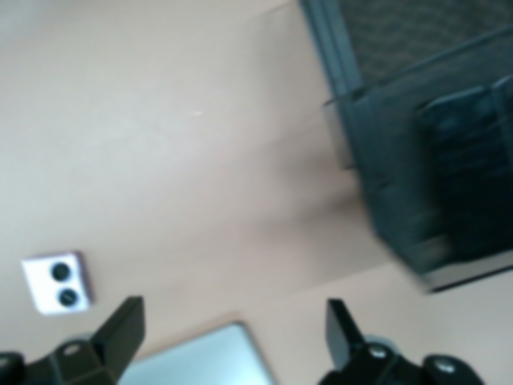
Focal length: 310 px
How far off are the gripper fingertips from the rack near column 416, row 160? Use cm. 21.6 cm.
